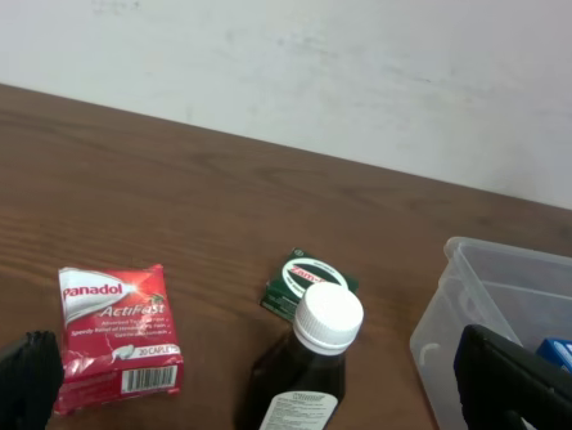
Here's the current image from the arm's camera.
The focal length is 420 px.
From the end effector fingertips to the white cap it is 10.8 cm.
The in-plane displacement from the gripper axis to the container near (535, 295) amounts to 21.7 cm right and 12.9 cm down.
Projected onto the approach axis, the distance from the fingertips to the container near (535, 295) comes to 18.0 cm.
